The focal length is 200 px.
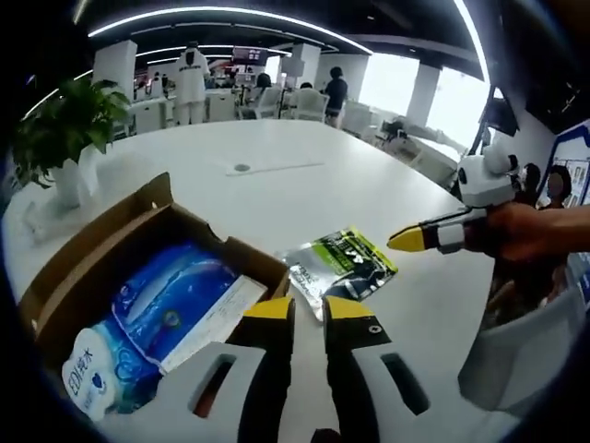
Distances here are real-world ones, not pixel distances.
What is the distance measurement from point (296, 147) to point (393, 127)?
4485mm

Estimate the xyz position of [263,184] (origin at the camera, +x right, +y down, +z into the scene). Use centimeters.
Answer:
(-8.8, -6.7, 41.9)

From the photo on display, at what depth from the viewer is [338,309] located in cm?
9.2

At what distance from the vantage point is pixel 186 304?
0.450 ft

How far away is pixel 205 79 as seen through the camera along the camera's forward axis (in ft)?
6.373

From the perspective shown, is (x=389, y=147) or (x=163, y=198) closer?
(x=163, y=198)

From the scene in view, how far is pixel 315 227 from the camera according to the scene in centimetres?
33.4

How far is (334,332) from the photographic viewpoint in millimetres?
73

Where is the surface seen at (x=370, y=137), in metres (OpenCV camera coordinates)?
(1.347, -1.547, 3.585)

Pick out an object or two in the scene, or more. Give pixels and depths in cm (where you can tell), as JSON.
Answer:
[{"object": "blue-and-white soft pack", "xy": [156, 305], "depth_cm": 11.8}, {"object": "wide white table", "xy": [277, 184], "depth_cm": 43.0}, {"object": "open cardboard shoe box", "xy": [111, 249]}]

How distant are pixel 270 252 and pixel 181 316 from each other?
0.525 feet

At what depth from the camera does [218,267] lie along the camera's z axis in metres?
0.176

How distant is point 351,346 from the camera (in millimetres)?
62

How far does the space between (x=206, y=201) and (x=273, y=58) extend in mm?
6796

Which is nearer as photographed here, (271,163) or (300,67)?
(271,163)

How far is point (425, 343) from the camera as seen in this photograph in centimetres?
17.9

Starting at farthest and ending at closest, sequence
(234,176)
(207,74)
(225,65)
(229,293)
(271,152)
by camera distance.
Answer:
(225,65) > (207,74) > (271,152) > (234,176) > (229,293)

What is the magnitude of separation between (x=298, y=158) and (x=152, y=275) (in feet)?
1.660
